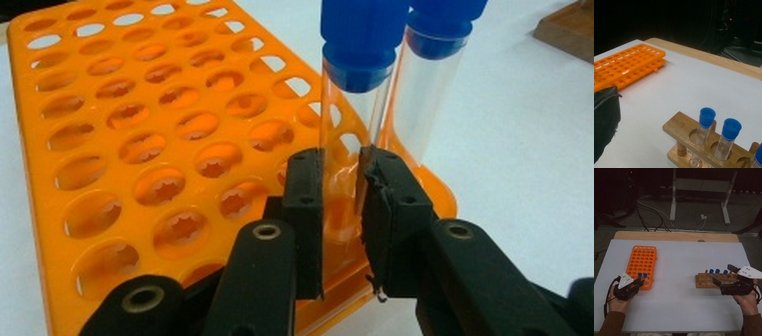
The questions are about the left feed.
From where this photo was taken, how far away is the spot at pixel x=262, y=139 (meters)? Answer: The camera is 0.139 m from the spot at pixel x=262, y=139.
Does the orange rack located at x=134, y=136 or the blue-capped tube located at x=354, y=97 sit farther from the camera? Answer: The orange rack is more distant.
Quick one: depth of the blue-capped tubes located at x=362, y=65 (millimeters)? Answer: About 58 mm from the camera.
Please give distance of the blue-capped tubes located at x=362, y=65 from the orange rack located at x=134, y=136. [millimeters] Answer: That's roughly 114 mm.
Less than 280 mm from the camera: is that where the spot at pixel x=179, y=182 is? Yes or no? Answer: Yes
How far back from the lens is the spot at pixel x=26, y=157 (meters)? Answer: Roughly 0.137 m from the viewpoint.
